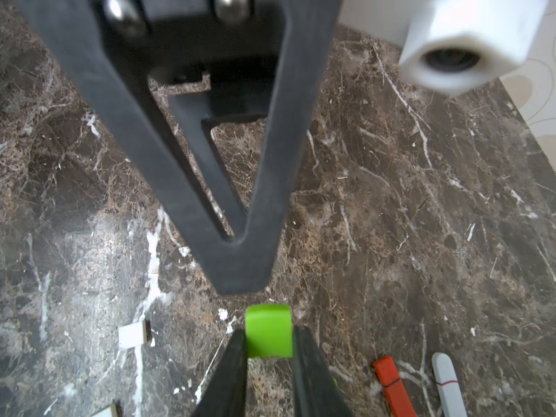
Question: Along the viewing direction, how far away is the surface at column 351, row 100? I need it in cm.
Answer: 31.6 centimeters

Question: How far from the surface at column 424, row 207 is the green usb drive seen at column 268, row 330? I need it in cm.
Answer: 26.6 centimeters

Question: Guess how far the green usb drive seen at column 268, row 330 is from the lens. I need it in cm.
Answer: 9.1 centimeters

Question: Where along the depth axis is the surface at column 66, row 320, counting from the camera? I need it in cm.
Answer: 18.0 centimeters

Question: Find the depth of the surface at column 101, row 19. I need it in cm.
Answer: 4.5 centimeters

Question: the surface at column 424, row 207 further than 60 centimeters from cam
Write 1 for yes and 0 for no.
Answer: 0

